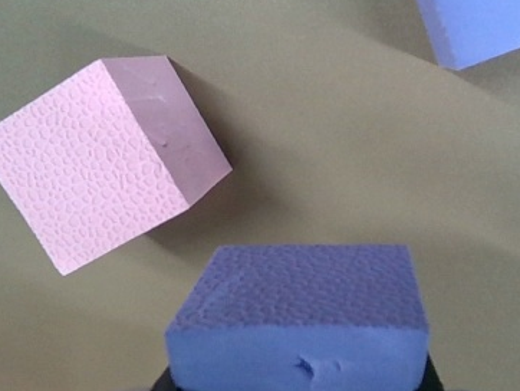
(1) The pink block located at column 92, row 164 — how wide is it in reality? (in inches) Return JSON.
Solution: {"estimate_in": 3.2}
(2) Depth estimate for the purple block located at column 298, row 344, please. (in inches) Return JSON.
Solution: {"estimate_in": 4.8}
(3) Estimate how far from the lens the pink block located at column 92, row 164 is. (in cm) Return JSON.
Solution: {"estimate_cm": 20.0}
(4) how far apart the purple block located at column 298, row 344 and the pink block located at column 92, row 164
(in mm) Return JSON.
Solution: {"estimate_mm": 118}
